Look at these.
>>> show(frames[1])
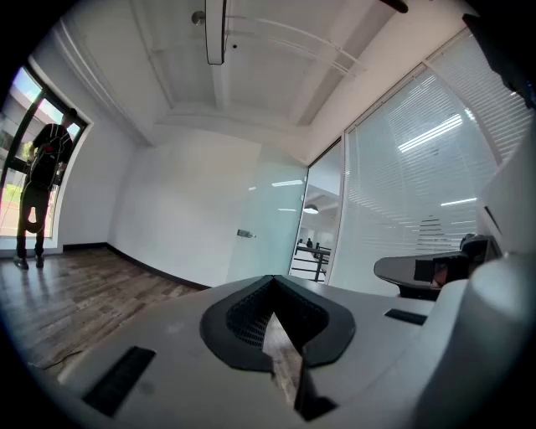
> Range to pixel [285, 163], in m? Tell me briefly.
The camera is 1.94 meters from pixel [285, 163].
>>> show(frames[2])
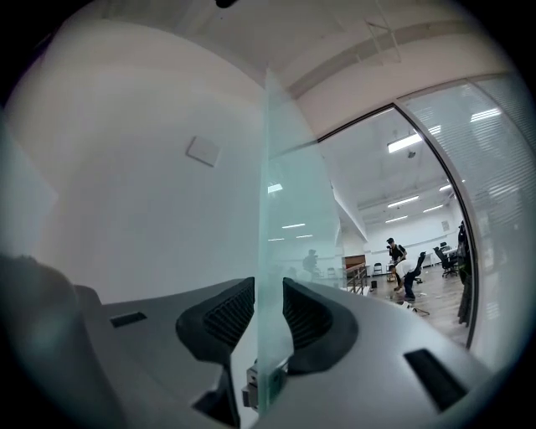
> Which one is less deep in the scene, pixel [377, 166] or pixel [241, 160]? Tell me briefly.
Pixel [241, 160] is closer.
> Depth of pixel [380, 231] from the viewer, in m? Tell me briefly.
Roughly 4.53 meters.
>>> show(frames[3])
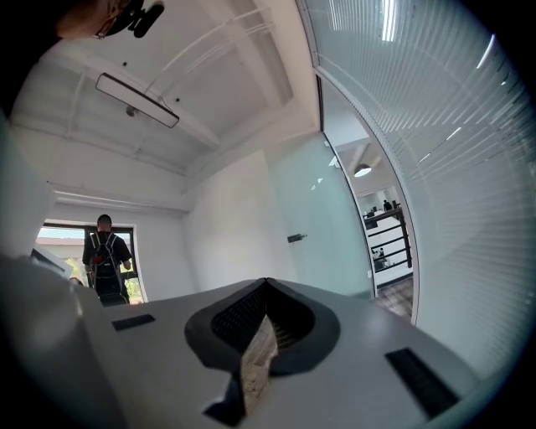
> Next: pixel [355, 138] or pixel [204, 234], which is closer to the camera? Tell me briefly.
The closer one is pixel [355, 138].
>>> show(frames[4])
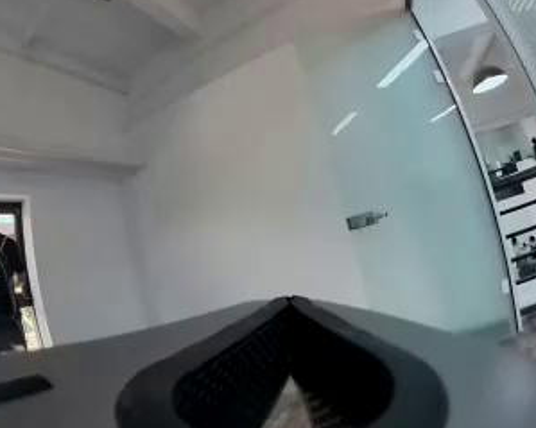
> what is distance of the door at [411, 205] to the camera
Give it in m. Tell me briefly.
That's 1.52 meters.
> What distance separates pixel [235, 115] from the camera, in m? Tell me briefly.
It's about 2.14 meters away.
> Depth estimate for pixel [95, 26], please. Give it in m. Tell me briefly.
1.99 meters or so.
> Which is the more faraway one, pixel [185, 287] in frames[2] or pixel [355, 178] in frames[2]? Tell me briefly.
My answer is pixel [355, 178] in frames[2].
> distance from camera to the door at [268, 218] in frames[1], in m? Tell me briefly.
The door at [268, 218] in frames[1] sits about 1.79 meters away.
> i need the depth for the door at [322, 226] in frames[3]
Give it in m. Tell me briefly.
1.41 meters or so.
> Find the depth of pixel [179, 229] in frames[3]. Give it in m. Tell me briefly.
That's 2.47 meters.
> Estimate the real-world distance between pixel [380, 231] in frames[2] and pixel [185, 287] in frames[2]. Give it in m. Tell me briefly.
6.79 meters or so.
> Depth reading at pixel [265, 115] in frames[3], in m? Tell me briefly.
The depth is 2.07 meters.
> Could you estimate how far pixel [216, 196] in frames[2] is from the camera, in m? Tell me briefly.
Depth: 0.33 meters.
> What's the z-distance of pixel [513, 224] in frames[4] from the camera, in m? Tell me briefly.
The camera is 1.48 meters from pixel [513, 224] in frames[4].
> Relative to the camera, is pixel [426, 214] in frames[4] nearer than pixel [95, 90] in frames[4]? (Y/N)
Y
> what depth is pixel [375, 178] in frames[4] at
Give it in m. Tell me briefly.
1.60 meters.
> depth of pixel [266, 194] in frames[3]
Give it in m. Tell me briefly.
Looks like 1.83 meters.
